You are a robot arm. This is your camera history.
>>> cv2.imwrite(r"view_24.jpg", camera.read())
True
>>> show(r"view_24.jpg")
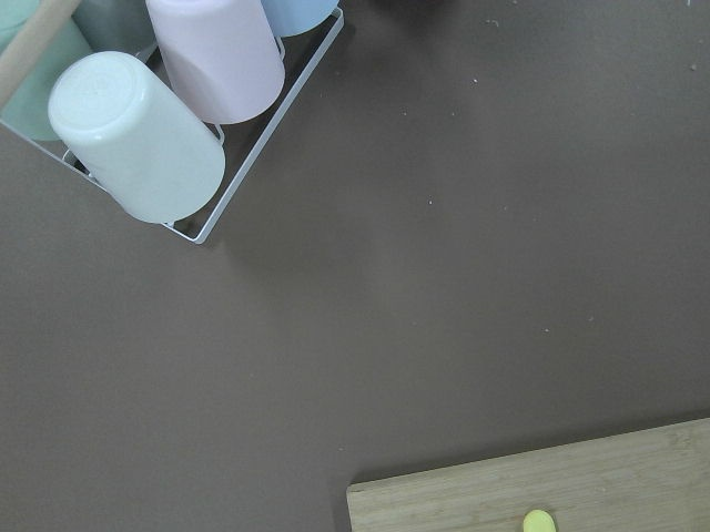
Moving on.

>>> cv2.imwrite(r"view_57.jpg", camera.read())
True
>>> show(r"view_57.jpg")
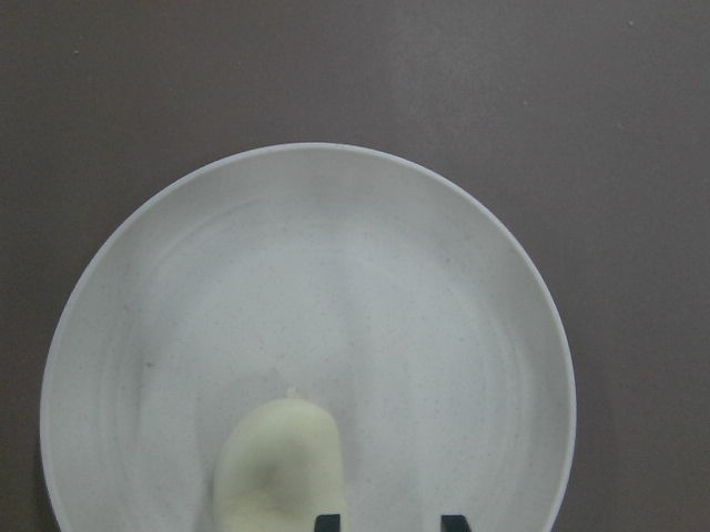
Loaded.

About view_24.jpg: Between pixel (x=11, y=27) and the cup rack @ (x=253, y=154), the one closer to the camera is pixel (x=11, y=27).
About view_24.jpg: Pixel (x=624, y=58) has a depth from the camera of 42.7 cm.
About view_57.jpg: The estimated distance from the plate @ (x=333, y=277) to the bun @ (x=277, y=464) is 8.0 cm.
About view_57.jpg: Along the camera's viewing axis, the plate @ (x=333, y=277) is 22.8 cm out.
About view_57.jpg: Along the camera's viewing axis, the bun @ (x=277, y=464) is 20.6 cm out.
